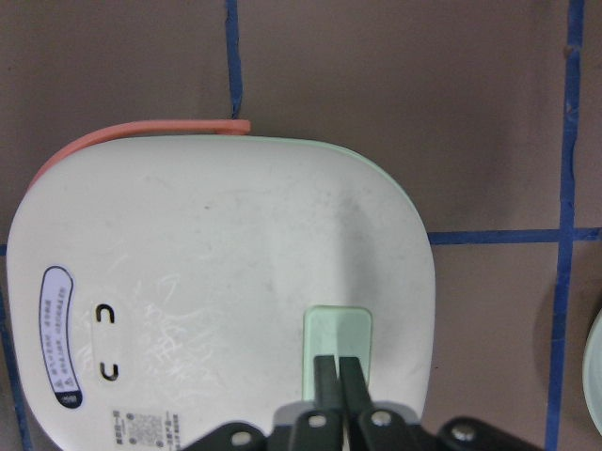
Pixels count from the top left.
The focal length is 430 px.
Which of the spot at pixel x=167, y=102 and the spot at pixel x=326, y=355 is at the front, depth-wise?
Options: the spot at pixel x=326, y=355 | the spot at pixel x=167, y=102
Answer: the spot at pixel x=326, y=355
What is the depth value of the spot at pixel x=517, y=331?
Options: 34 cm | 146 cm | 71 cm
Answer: 34 cm
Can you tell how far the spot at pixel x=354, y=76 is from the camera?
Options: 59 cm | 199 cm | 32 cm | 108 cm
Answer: 32 cm
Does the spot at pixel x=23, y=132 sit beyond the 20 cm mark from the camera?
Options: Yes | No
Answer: Yes
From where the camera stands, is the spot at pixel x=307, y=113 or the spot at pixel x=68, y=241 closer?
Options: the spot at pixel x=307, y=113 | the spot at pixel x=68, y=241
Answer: the spot at pixel x=68, y=241
